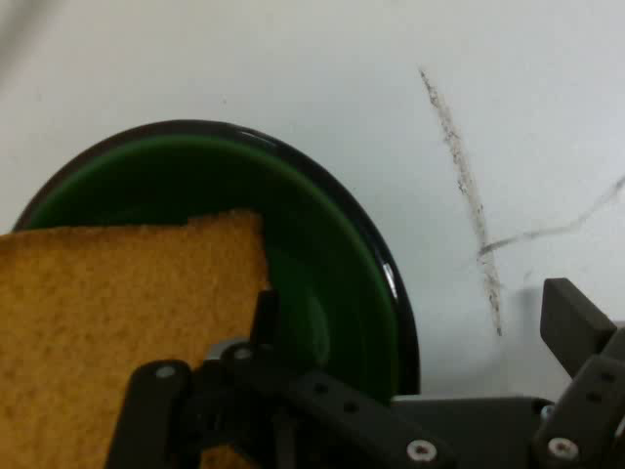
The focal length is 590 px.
- The bread located at <107, 314> is how far from the camera in centimetres? A rough figure will do. Digits only.
= 21
- I'm trying to tell which is farther from the camera, the surface at <210, 115> or the surface at <101, 404>.
= surface at <210, 115>
- i need the depth for the surface at <232, 221>
I need it in centimetres. A rough figure will do. Digits only.
= 23
- Let me know the depth of the surface at <171, 323>. I need it in centimetres. A rough figure will do. Digits only.
= 21
- What's the distance from my viewpoint to the surface at <282, 157> in centimetres? A rough figure will do. Digits only.
= 20
- How far is the surface at <326, 191> from where the picture was taken in centimetres? A rough figure will do. Digits only.
= 20
- The bread located at <107, 314> and the surface at <248, 182>: distance in centimetres? A rough figure will do. Digits only.
= 7
